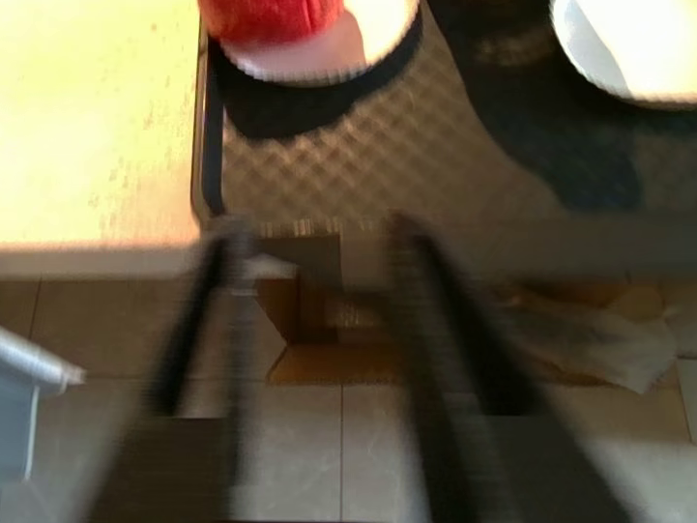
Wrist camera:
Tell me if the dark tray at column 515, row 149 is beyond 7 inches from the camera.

Yes

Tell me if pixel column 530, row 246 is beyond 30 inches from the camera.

No

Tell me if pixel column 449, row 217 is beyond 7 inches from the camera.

Yes

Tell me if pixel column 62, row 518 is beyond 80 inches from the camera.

No

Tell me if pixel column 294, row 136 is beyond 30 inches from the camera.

No

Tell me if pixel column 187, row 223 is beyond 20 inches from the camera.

No

